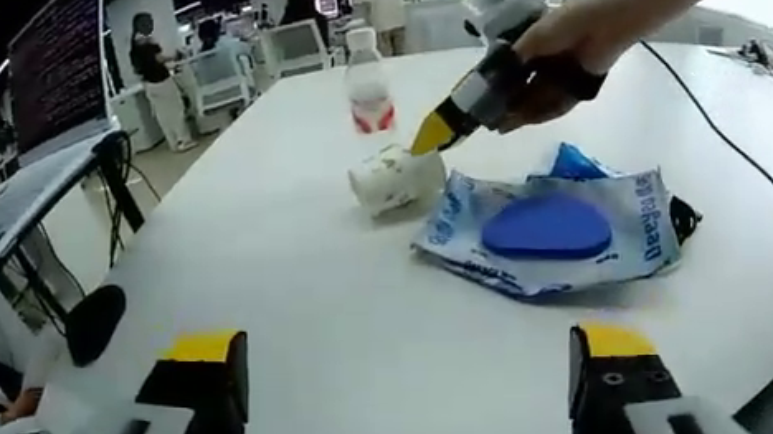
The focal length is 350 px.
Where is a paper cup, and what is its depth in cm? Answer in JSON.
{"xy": [395, 180], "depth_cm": 33.1}
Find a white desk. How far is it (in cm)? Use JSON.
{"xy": [367, 349], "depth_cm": 22.1}
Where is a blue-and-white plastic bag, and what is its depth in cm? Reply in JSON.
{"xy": [631, 236], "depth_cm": 22.2}
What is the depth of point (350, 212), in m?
0.371
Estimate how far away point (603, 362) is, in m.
0.076
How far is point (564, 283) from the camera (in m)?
0.226
